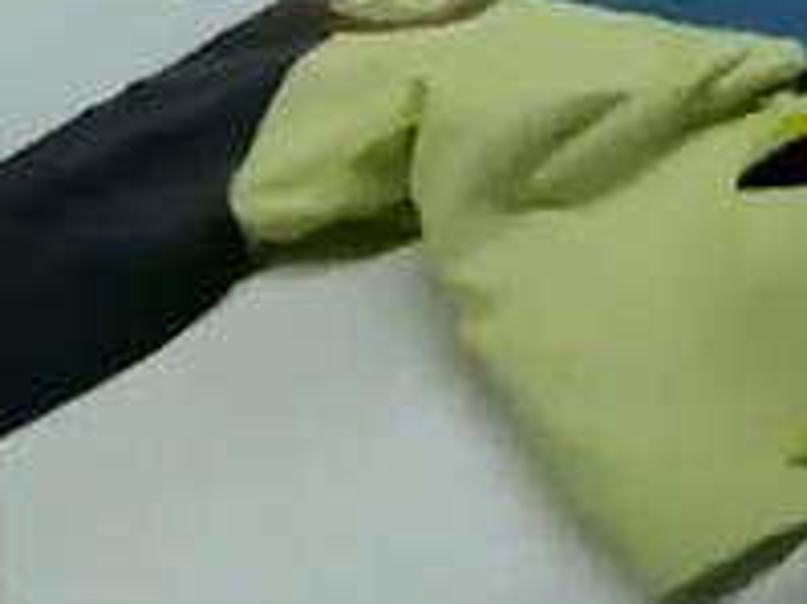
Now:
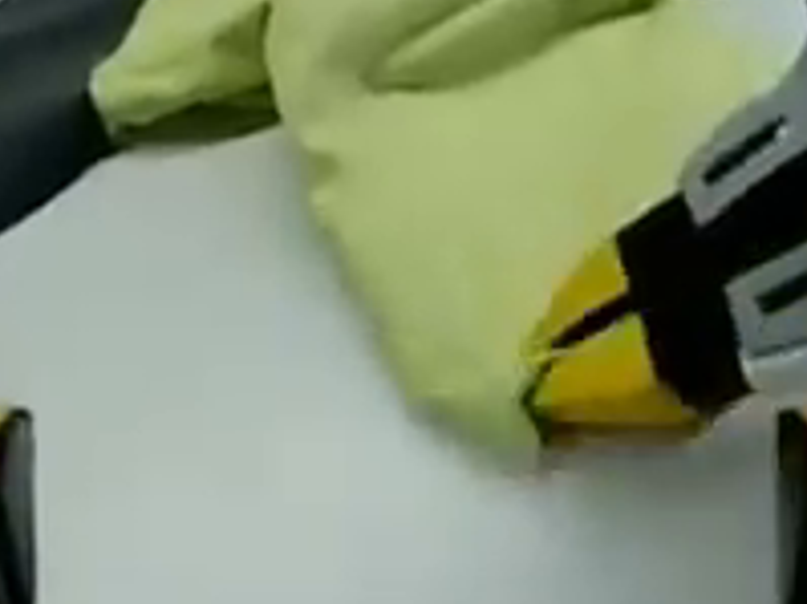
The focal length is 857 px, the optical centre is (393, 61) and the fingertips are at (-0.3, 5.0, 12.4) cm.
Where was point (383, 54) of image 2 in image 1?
[523, 171]
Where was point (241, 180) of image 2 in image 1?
[388, 304]
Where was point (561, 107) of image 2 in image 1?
[686, 221]
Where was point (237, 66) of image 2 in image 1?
[378, 184]
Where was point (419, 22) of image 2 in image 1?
[554, 135]
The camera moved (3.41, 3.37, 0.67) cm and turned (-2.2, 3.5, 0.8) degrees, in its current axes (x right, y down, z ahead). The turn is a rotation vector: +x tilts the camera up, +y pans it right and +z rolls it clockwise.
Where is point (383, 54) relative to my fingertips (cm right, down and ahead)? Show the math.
Match in image 1: (523, 171)
Lens distortion: small
With the camera's turn undone = (523, 171) rotated by (2.2, -3.5, -0.8) degrees = (471, 136)
Parallax in x = 471 - 383 = 88 px
Pixels from centre = 471 - 393 = 78 px
Depth = (focal length * move right - pixels from centre * move ahead) / parallax = (857 * 3.41 - 78 * 0.67) / 88 = (2922.37 - 52.26) / 88 = 2870.11 / 88 = 32.6 cm
Right of the camera = (x - centre x) * depth / focal length = (383 - 393) * 32.6 / 857 = -0.4 cm
Down from the camera = (y - centre y) * depth / focal length = (54 - 61) * 32.6 / 857 = -0.3 cm
Offset = (right, down, depth) - fingertips = (-0.4, -0.3, 32.6) - (-0.3, 5.0, 12.4) = (-0.1, -5.3, 20.2) cm
Between the fingers? no
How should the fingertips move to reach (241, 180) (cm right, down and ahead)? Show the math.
Match in image 1: (388, 304)
Lens distortion: small
With the camera's turn undone = (388, 304) rotated by (2.2, -3.5, -0.8) degrees = (339, 270)
Parallax in x = 339 - 241 = 98 px
Pixels from centre = 339 - 393 = -54 px
Depth = (focal length * move right - pixels from centre * move ahead) / parallax = (857 * 3.41 - (-54) * 0.67) / 98 = (2922.37 - (-36.18)) / 98 = 2958.55 / 98 = 30.2 cm
Right of the camera ~ -5.5 cm
Down from the camera ~ 4.3 cm
Offset = (right, down, depth) - fingertips = (-5.5, 4.3, 30.2) - (-0.3, 5.0, 12.4) = (-5.2, -0.7, 17.8) cm
Between the fingers? no
